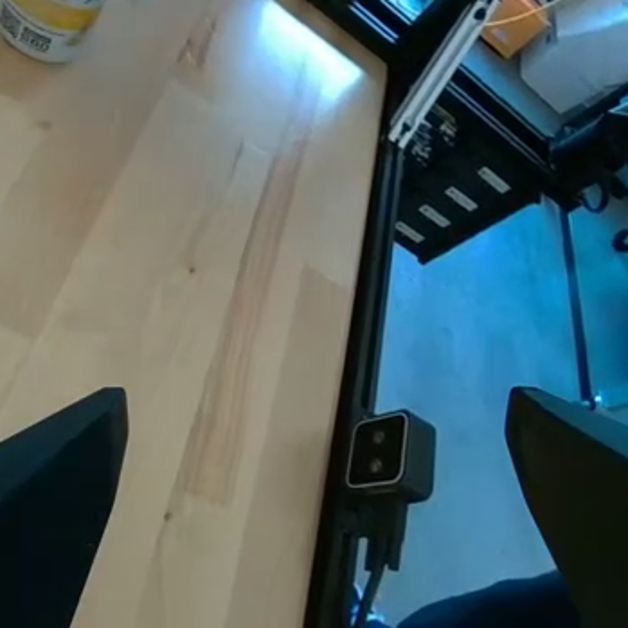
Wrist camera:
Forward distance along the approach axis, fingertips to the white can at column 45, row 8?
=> 10.4 inches
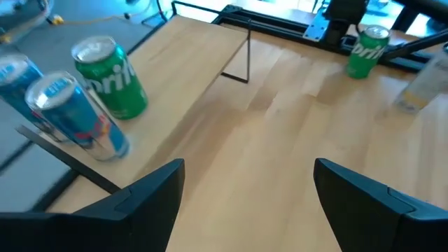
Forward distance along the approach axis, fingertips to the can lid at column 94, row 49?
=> 8.7 inches
